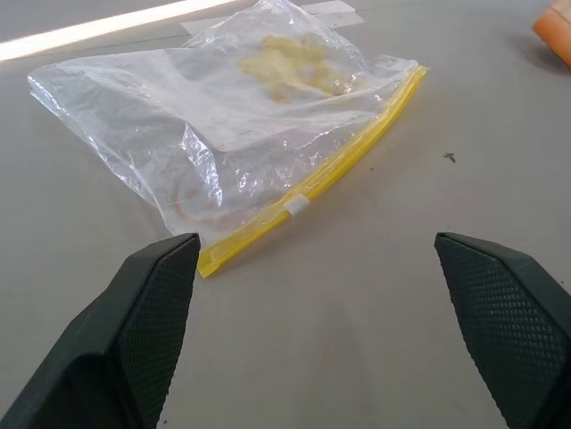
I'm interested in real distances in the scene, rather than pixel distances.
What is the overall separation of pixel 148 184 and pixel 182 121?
37mm

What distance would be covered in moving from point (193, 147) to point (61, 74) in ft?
0.291

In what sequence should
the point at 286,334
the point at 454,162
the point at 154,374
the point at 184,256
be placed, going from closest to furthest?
1. the point at 154,374
2. the point at 184,256
3. the point at 286,334
4. the point at 454,162

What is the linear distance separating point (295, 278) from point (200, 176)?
2.55 inches

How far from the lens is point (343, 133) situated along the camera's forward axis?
18.9 cm

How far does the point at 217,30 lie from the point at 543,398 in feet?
0.907

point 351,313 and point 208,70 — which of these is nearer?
point 351,313

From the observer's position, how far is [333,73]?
237mm

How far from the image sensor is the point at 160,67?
21.9 centimetres

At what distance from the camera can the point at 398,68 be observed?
243mm

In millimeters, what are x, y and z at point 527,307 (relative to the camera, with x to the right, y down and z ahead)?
(44, 16, 65)

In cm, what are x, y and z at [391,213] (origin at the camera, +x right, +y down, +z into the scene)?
(4.9, -0.2, 16.6)

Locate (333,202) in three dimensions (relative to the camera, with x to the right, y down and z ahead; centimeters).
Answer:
(2.3, -0.7, 17.1)

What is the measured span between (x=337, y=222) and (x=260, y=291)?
0.164 ft

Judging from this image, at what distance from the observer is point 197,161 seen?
0.166 meters

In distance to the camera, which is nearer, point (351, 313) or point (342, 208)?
point (351, 313)

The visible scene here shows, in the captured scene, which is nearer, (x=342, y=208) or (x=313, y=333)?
(x=313, y=333)

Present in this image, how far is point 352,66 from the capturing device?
0.242 metres

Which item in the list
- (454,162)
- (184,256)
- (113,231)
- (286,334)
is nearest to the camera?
(184,256)

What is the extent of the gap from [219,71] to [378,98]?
10.1cm

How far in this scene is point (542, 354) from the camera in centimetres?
6.2

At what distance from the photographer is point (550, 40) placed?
288mm

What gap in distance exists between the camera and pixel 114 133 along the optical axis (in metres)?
0.176
